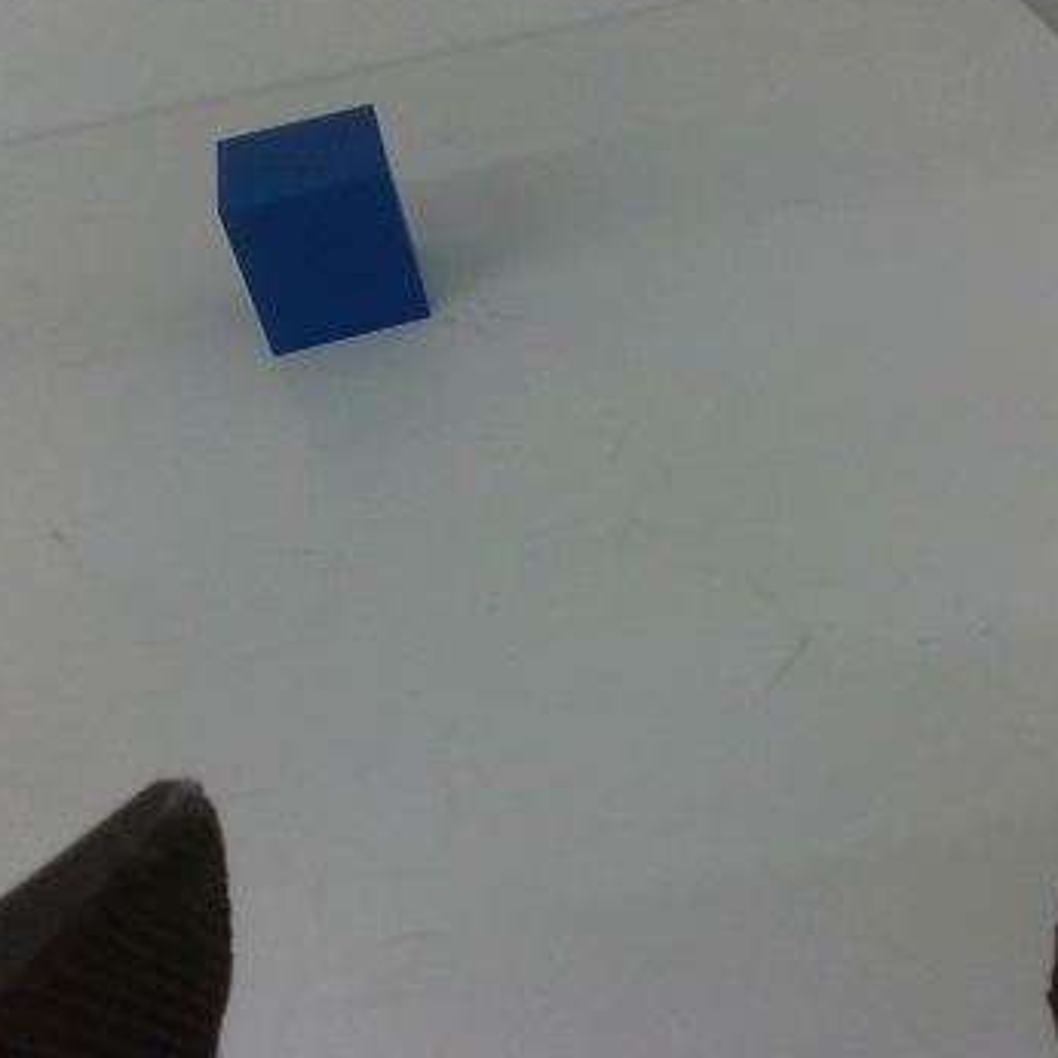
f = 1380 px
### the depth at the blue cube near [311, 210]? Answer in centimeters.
40.7

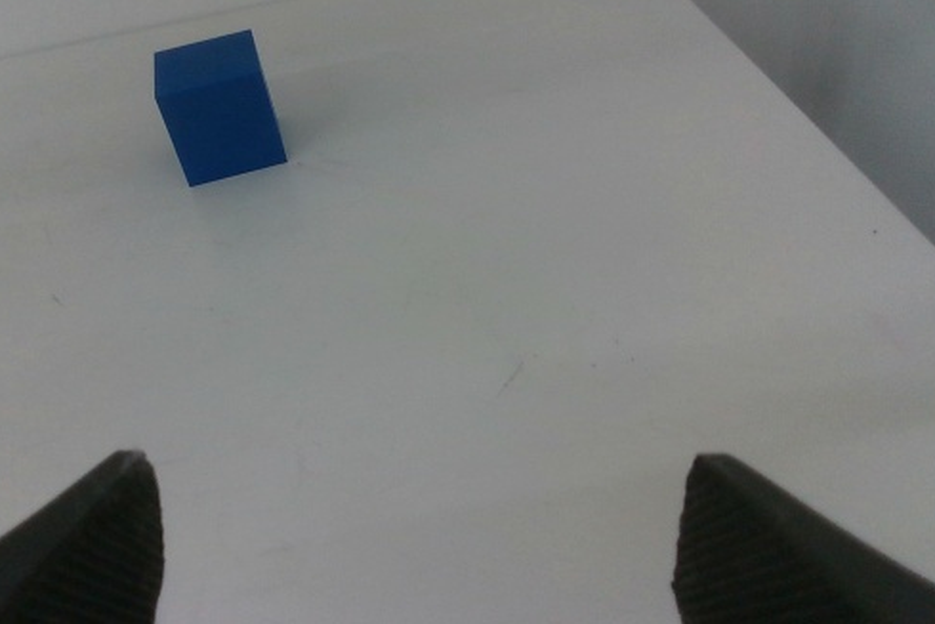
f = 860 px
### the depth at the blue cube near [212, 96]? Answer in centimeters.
40.8

